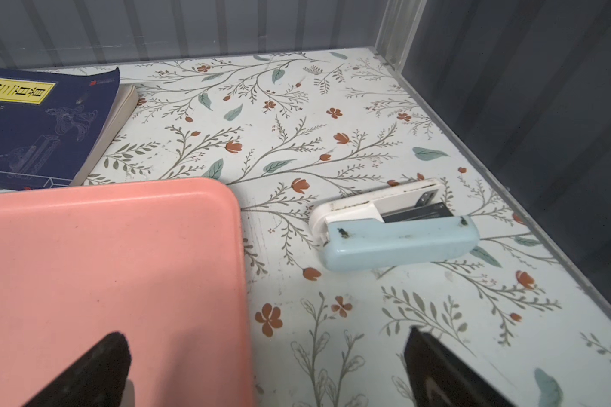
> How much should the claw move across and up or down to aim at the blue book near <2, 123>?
left by 24.7 centimetres and up by 1.8 centimetres
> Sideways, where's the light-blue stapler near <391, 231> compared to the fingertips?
right by 7.4 centimetres
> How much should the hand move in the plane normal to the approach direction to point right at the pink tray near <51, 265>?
left by 14.4 centimetres and down by 3.9 centimetres
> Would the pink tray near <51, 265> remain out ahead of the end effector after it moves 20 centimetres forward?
no
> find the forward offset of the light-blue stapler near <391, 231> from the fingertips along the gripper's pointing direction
8.9 centimetres
